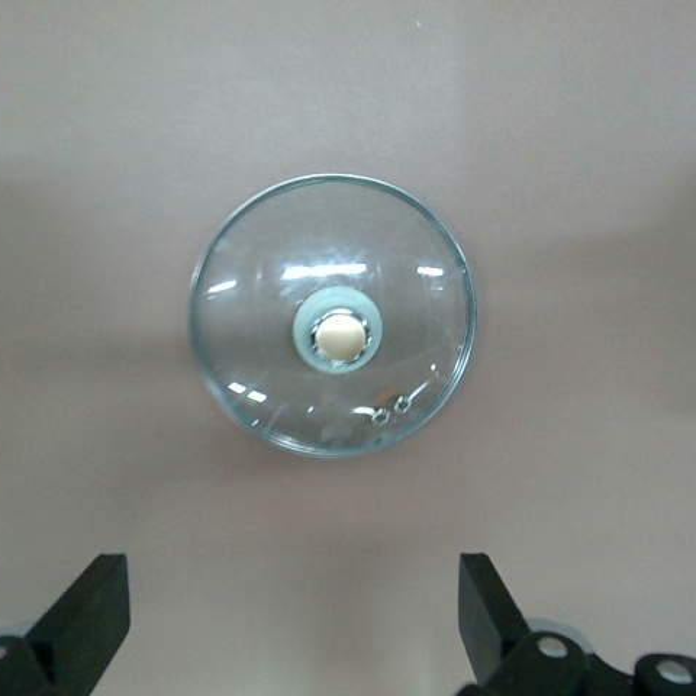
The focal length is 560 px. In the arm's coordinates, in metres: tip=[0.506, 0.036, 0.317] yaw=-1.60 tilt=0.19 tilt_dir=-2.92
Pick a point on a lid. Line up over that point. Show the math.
Lid: at (334, 312)
Going straight down, the gripper lands at: (298, 333)
Error right in the picture ≈ 0.027 m
Error up in the picture ≈ 0.018 m
Picture right, in the arm's axes = (cos(yaw), sin(yaw)) = (cos(-1.60), sin(-1.60)) = (-0.029, -1.000)
Picture up, in the arm's axes = (-sin(yaw), cos(yaw)) = (1.000, -0.029)
Move = error right * picture right + error up * picture up = 0.027 * (-0.029, -1.000) + 0.018 * (1.000, -0.029) = (0.017, -0.028) m
Target = tip + move = (0.506, 0.036) + (0.017, -0.028) = (0.523, 0.008) m
Distance to move = sqrt(0.017^2 + (-0.028)^2) = 0.033 m
Already lined up (within 0.02 m)? 0.033 >= 0.02, so no
